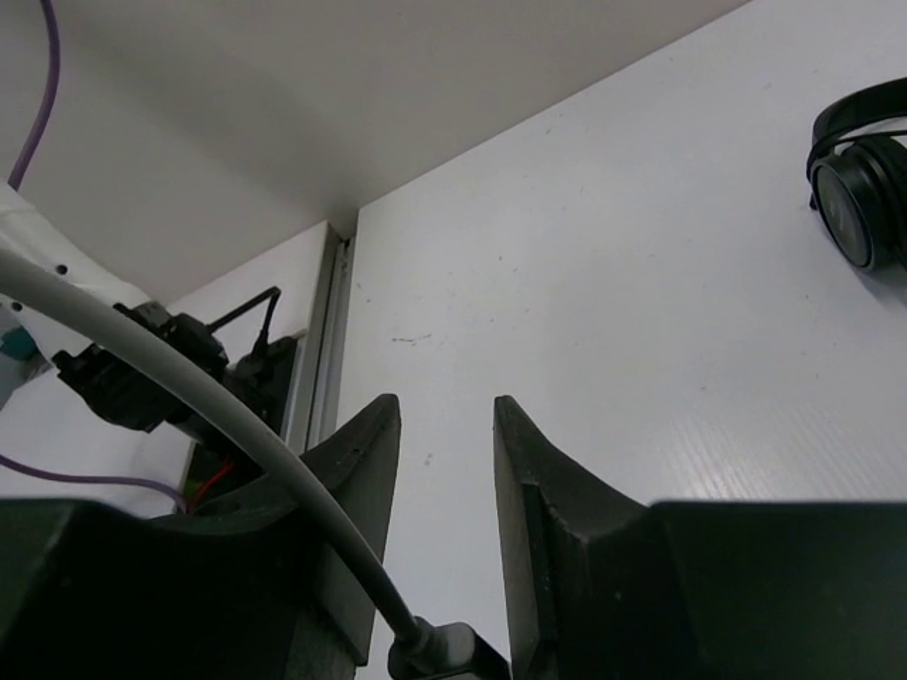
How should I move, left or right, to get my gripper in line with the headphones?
That's right.
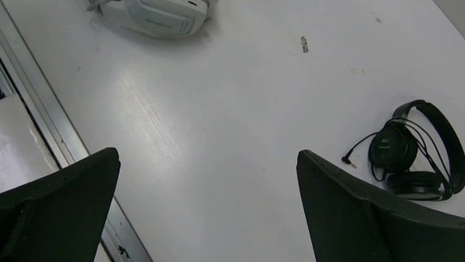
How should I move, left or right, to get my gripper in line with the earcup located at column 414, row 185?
That's right.
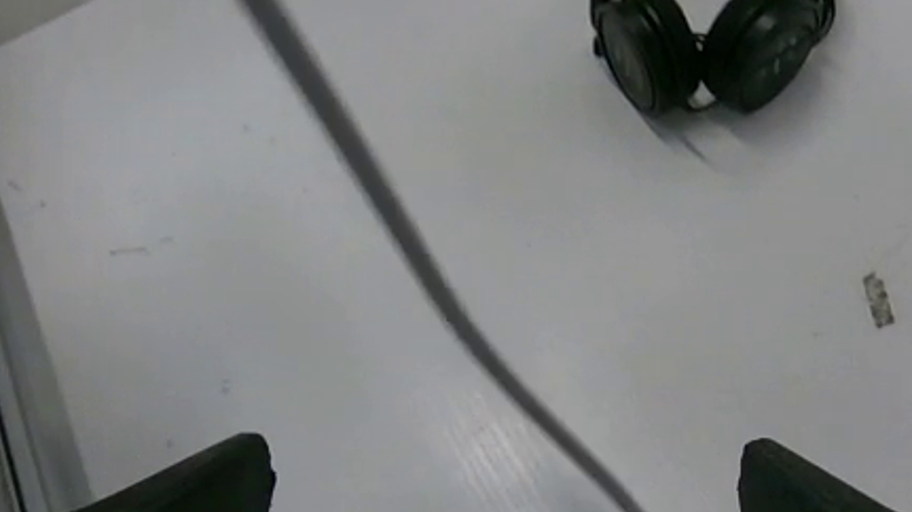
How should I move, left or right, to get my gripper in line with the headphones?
That's right.
